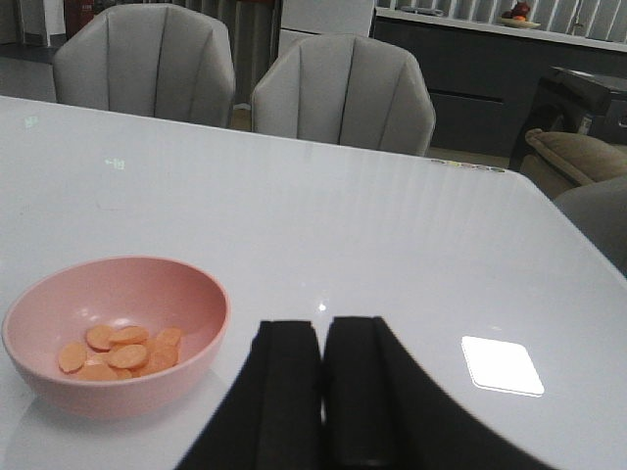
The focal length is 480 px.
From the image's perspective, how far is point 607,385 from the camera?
40.3 centimetres

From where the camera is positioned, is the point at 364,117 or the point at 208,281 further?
the point at 364,117

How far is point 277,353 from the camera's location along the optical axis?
0.100m

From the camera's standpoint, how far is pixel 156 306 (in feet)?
1.249

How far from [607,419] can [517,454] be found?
0.376 m

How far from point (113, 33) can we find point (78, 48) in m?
0.102

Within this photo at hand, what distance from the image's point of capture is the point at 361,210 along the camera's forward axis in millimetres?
659

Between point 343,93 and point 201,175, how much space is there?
74.9cm

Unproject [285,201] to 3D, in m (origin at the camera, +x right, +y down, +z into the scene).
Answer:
(-0.034, -0.031, 0.653)

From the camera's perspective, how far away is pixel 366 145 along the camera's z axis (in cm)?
132.9

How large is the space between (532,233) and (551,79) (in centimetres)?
167.7

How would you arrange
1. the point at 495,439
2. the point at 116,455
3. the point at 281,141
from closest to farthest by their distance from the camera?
the point at 495,439 → the point at 116,455 → the point at 281,141

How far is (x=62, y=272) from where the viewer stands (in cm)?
35.2

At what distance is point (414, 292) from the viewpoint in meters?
0.490

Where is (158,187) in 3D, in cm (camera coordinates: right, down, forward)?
(-20.1, -4.8, 63.9)

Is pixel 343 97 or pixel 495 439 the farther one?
pixel 343 97

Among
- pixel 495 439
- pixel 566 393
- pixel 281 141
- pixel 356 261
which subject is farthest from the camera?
pixel 281 141

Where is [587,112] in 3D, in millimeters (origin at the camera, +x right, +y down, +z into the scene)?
(971, -392, 1710)

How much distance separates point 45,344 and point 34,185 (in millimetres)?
332

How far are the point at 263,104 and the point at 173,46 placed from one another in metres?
0.336

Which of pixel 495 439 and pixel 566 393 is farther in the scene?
pixel 566 393

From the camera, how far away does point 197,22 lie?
134.0cm

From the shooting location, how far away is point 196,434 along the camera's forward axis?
30.7 cm
